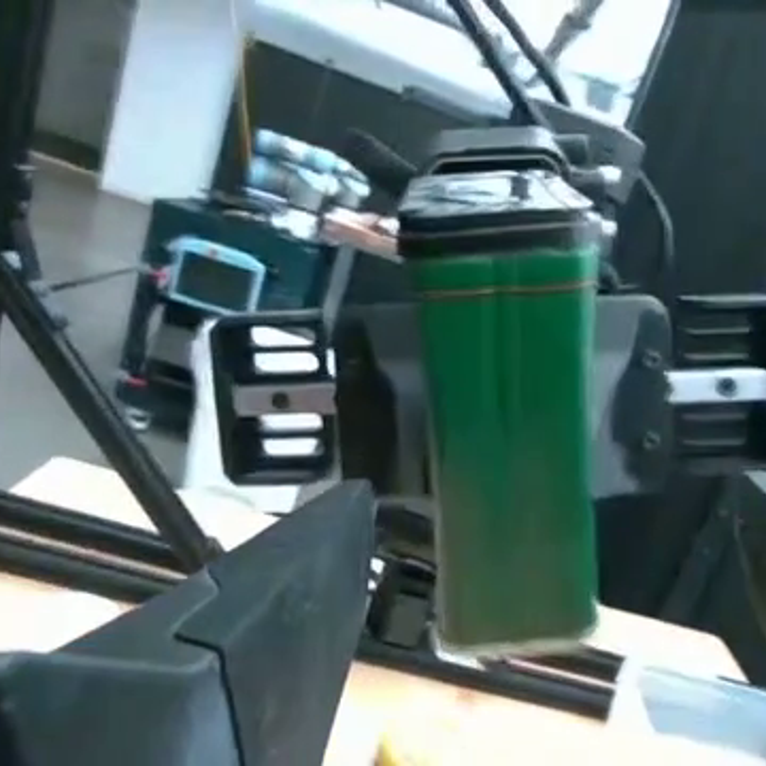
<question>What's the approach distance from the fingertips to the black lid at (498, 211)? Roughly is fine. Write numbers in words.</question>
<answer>Four centimetres.</answer>
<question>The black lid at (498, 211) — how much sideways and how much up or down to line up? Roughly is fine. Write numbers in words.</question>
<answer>Left one centimetre, up four centimetres.</answer>
